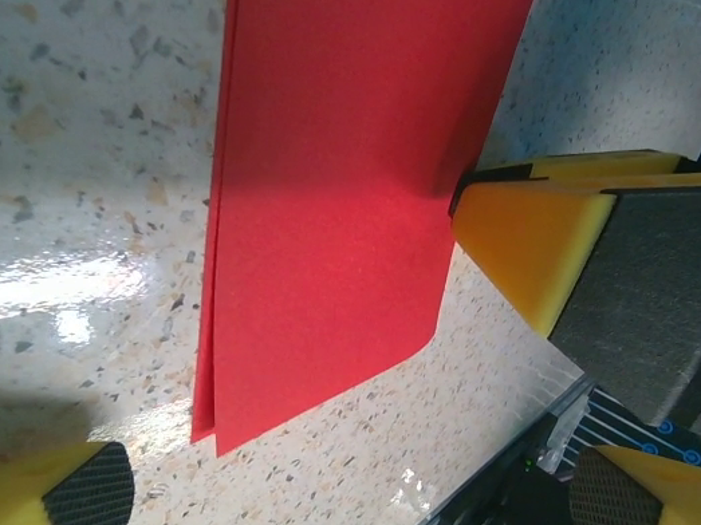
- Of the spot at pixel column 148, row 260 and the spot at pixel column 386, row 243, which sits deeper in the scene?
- the spot at pixel column 386, row 243
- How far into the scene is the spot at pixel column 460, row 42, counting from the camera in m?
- 0.127 metres
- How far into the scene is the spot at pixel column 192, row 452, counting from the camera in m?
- 0.116 metres
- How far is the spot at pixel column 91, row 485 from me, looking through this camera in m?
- 0.080 metres
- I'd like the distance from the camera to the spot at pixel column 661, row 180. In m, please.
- 0.121 metres
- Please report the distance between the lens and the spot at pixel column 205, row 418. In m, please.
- 0.115 metres
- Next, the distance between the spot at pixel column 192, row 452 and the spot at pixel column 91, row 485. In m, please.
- 0.037 metres
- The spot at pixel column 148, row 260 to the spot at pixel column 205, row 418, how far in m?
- 0.045 metres
